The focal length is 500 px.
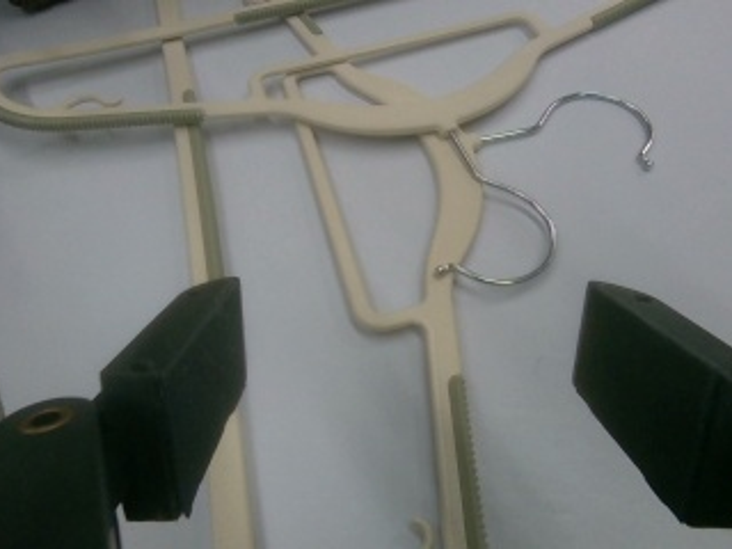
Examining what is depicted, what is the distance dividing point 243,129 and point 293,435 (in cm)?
14.7

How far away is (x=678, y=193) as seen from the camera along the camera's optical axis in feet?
0.666

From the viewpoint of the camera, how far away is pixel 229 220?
0.682 ft

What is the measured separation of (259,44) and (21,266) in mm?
163

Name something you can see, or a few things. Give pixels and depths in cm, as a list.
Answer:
- hook (552, 234): 19.5 cm

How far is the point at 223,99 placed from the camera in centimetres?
24.9

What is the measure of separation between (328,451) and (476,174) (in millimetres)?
126

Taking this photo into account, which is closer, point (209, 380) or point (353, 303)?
point (209, 380)

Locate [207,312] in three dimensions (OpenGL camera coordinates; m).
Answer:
(-0.027, -0.006, -0.085)

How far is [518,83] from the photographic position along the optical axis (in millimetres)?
241

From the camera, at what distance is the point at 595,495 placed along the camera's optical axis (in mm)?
146

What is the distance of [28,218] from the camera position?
21.6 cm

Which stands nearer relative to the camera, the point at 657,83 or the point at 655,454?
the point at 655,454

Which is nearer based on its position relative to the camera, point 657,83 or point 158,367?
point 158,367

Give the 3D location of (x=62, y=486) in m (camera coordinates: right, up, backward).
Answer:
(-0.033, -0.023, -0.054)

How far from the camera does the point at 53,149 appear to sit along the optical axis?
23.8 cm

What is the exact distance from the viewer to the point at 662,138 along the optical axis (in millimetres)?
219

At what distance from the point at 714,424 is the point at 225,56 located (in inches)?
10.71
